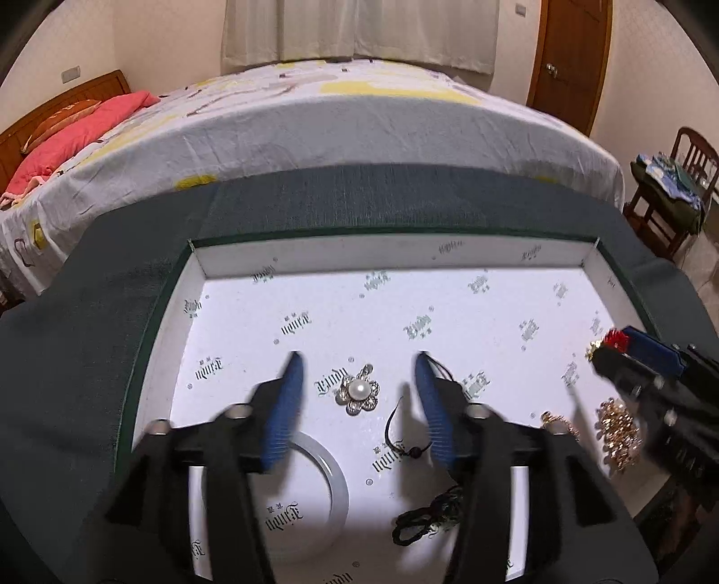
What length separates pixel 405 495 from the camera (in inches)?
3.91

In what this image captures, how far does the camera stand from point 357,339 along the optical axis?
0.504 feet

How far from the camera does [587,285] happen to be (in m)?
0.184

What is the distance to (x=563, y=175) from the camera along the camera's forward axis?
0.365 meters

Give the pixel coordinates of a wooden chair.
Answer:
[676,214]

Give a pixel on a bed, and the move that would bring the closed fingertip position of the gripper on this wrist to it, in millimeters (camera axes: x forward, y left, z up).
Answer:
(349, 120), offset (189, 13, 261)

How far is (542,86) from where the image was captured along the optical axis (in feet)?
4.162

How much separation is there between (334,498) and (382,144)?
38.0 centimetres

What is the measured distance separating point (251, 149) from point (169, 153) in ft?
0.473

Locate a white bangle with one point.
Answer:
[309,490]

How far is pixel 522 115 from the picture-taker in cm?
33.5

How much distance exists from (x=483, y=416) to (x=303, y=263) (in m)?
0.144

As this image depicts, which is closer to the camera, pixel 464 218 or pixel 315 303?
pixel 315 303

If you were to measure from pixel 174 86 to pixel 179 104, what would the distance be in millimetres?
1185

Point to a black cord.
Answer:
(426, 516)

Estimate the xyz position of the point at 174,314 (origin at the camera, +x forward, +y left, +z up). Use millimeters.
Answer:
(139, 111, -15)

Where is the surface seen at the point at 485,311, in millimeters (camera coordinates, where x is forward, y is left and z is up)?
(167, -81, -14)

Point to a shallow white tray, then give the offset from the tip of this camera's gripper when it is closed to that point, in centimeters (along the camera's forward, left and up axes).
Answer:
(404,256), offset (5.2, -3.0, 5.7)

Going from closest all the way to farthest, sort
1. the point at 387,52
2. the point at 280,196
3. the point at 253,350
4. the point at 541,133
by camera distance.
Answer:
the point at 253,350 < the point at 280,196 < the point at 541,133 < the point at 387,52

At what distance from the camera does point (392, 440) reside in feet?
0.387

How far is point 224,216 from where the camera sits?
26.3 centimetres

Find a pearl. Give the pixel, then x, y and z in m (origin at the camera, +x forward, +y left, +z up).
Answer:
(358, 394), at (0.133, 0.000, -0.052)

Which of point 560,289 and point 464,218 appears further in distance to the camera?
point 464,218
